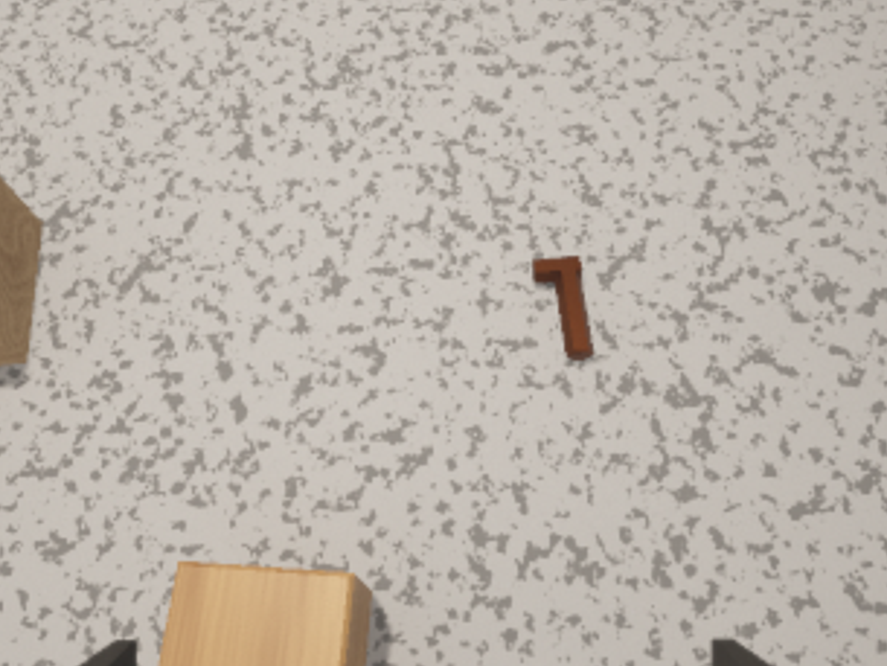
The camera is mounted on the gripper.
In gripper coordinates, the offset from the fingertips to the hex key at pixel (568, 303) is five centimetres to the right, six centimetres up and twelve centimetres forward.
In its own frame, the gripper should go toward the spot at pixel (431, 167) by zero centimetres to the right and eleven centimetres up.
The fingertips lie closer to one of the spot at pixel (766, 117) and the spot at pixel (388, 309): the spot at pixel (388, 309).
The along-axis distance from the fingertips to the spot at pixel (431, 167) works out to sixteen centimetres.
